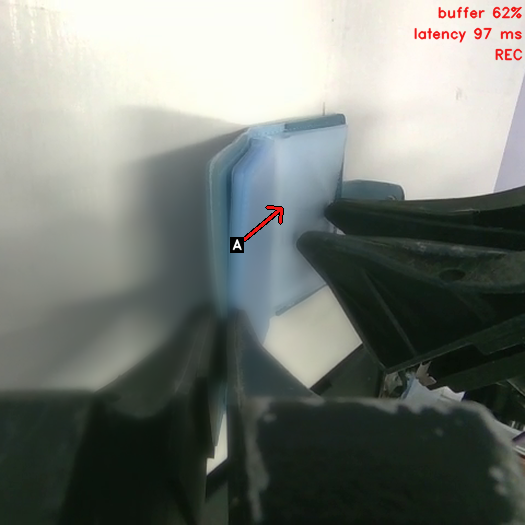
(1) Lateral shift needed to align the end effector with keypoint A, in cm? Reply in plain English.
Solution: Roughly 2.5 cm right.
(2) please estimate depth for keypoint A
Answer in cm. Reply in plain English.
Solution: Roughly 20.8 cm from the viewpoint.
